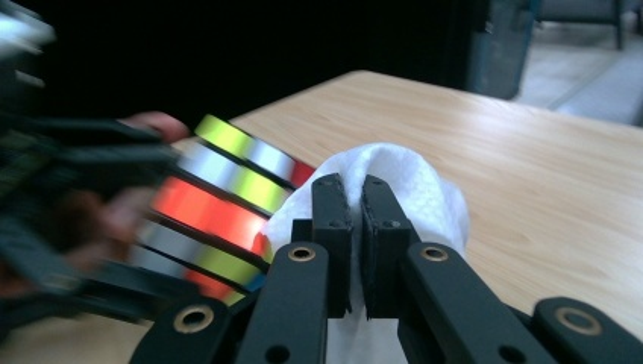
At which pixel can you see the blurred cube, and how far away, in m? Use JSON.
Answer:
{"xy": [220, 202], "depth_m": 0.143}

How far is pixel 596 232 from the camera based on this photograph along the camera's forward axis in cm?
25.3

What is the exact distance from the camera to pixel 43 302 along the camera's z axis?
113 mm

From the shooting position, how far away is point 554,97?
1886 millimetres

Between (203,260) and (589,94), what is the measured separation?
7.921 feet

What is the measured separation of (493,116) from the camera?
43.0 cm

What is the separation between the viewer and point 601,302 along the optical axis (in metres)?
0.207

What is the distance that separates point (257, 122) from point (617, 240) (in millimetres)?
429

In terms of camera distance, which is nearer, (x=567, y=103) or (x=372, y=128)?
(x=372, y=128)

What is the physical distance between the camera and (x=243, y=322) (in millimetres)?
62

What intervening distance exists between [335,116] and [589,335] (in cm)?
45.0

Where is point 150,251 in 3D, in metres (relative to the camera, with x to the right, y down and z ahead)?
(-0.066, 0.027, 0.129)

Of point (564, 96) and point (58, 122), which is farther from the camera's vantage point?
point (564, 96)

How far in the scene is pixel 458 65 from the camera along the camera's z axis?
1318mm

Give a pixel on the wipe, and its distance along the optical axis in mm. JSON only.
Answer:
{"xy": [413, 185], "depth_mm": 114}

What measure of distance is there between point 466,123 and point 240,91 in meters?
0.854

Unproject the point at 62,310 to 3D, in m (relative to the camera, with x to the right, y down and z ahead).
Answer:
(-0.091, 0.045, 0.116)

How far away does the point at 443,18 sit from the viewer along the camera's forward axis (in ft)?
3.972

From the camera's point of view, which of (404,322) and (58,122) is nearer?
(404,322)
